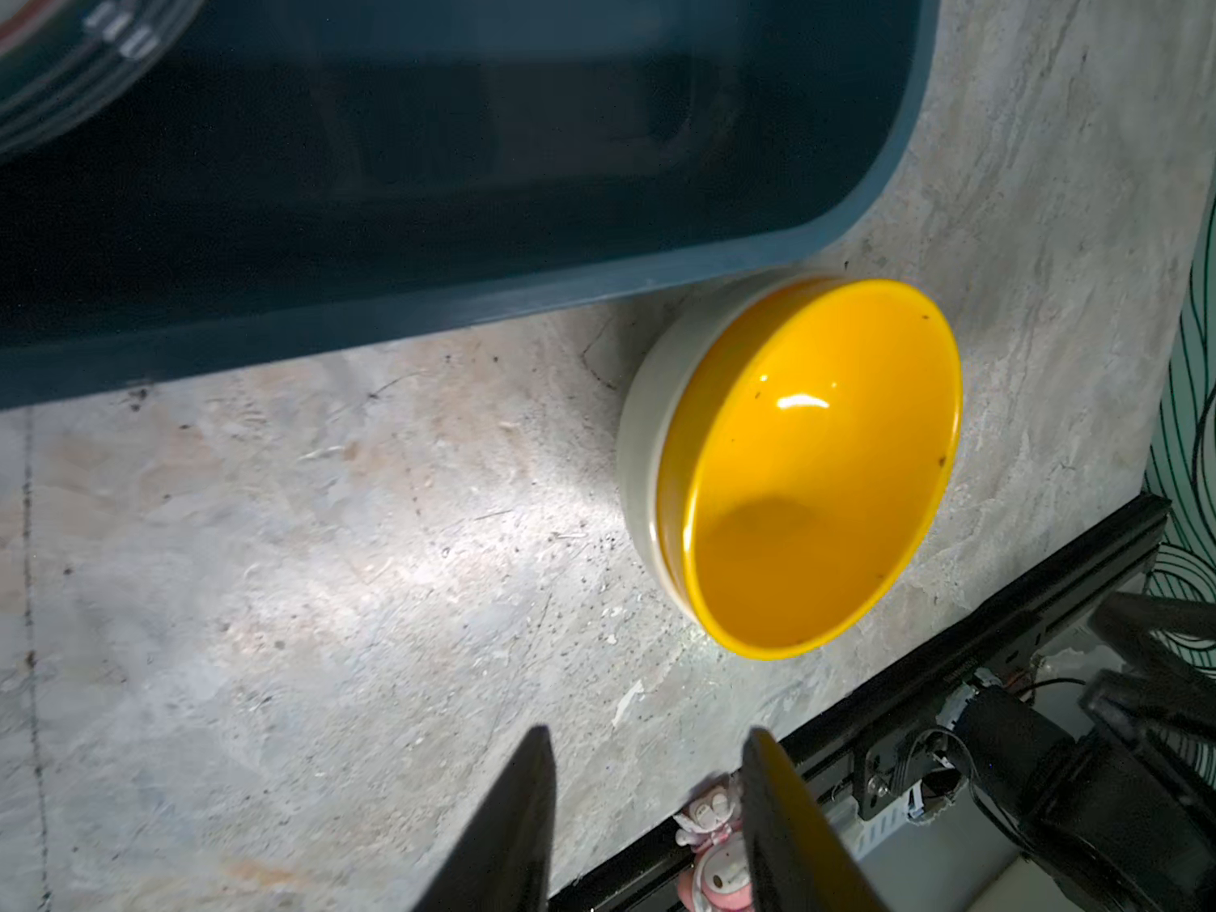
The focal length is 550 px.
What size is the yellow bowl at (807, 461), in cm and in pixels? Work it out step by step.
Actual size ≈ 10.4 cm
Edges: (732, 650), (876, 280)
Size in pixels = √((876 − 732)² + (650 − 280)²) = 397 px
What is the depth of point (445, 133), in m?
0.15
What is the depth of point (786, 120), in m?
0.17
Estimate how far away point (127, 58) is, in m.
0.10
